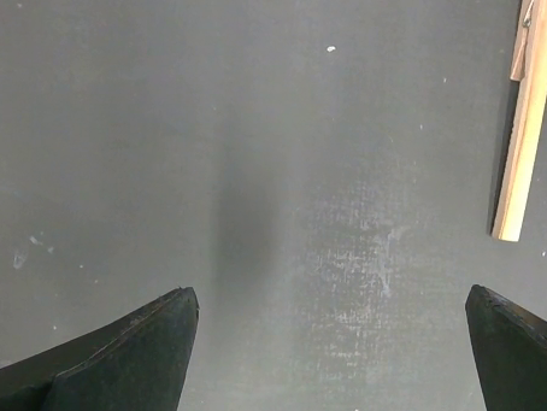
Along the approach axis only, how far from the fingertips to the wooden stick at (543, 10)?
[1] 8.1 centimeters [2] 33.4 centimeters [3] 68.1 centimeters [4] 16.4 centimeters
4
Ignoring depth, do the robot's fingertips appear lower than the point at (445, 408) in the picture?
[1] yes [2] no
2
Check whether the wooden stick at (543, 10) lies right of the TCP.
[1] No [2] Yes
2
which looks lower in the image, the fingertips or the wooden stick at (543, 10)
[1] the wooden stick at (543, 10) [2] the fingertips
2
